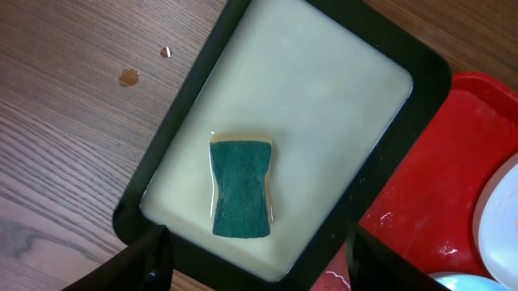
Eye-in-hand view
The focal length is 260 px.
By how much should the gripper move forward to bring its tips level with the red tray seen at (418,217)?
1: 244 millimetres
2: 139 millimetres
2
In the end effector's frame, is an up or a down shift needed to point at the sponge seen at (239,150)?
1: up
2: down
2
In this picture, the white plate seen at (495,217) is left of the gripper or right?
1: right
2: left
1
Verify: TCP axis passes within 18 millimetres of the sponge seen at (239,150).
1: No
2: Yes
1
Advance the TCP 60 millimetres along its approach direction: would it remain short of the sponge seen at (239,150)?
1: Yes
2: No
1
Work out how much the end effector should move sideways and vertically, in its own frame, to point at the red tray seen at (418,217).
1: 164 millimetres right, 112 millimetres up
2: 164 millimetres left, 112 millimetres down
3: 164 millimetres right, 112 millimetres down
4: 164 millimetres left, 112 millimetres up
3
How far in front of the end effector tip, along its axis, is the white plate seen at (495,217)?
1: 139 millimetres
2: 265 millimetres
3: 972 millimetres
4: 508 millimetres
1
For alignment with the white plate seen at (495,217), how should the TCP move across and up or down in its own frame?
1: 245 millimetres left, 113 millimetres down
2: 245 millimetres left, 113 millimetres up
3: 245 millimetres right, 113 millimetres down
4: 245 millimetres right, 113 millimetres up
3
